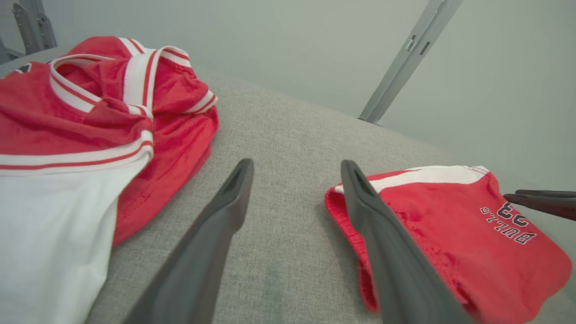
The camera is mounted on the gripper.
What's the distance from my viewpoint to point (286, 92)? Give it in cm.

around 68.3 centimeters

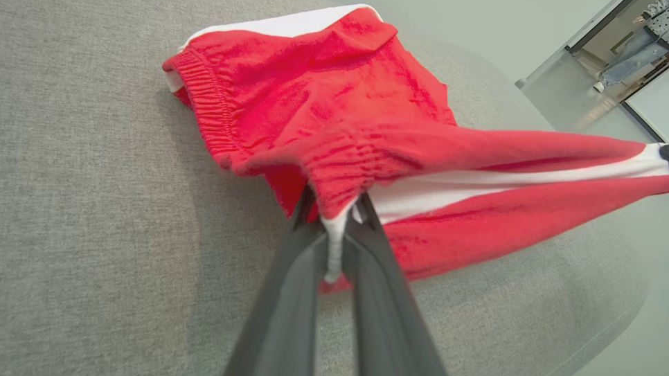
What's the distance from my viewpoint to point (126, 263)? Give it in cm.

around 14.9 centimeters

